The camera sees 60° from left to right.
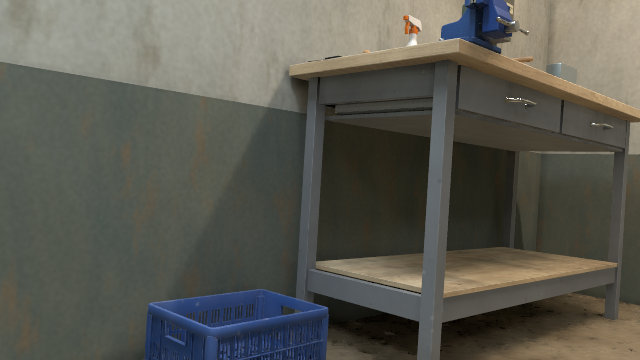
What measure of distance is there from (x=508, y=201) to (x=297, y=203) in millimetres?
1334

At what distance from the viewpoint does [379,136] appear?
219.0 cm

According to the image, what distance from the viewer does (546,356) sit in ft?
5.96

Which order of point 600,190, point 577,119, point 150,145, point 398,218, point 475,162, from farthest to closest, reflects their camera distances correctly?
point 600,190
point 475,162
point 398,218
point 577,119
point 150,145

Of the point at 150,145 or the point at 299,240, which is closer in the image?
the point at 150,145

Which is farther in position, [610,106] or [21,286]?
[610,106]

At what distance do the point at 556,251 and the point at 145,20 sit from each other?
8.239ft

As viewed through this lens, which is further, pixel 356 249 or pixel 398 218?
pixel 398 218

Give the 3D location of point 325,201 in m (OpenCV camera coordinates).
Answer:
(0.020, 0.077, 2.002)

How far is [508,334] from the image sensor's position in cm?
206.4

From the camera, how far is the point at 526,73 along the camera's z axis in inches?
64.32

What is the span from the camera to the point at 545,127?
6.099 ft

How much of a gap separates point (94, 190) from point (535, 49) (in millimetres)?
2519

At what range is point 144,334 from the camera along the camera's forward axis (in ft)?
5.06

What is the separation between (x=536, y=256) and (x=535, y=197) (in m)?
0.76

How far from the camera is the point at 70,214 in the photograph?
139.1 centimetres

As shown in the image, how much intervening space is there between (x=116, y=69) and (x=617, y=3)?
8.584ft

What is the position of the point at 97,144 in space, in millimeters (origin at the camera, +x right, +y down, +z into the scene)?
(-570, -91, 1430)

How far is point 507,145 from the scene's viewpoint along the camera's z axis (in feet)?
8.00

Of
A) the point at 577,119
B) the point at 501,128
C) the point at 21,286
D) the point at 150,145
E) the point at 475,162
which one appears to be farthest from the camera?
the point at 475,162

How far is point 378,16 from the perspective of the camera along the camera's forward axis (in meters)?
2.16

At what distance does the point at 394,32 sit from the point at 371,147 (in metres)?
0.48

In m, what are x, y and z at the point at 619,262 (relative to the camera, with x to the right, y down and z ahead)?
(1.293, 0.356, 2.409)
